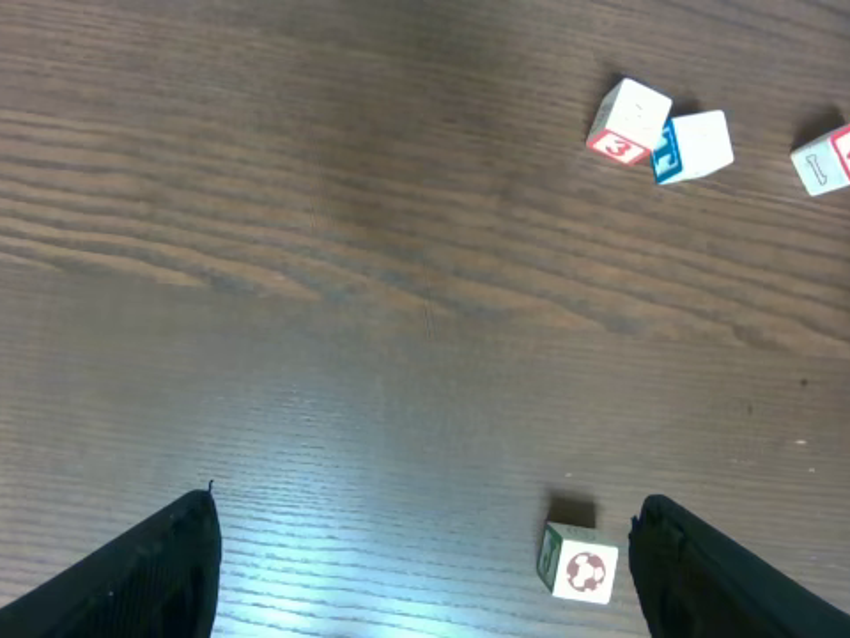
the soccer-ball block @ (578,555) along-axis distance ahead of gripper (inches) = 5.4
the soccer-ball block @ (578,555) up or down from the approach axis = down
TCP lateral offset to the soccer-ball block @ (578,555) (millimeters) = right 77
